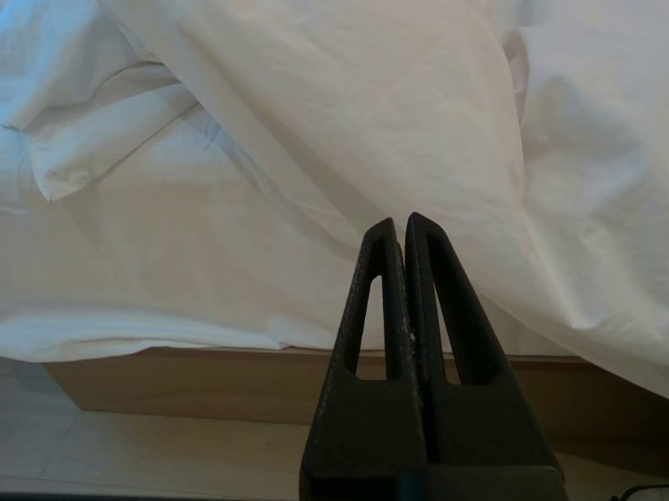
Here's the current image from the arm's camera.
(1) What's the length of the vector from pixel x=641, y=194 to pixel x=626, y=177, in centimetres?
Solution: 1.6 centimeters
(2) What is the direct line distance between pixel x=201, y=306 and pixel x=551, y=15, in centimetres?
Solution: 46.7 centimeters
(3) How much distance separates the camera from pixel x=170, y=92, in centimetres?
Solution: 49.7 centimeters
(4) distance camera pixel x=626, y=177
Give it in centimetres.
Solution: 32.8 centimeters
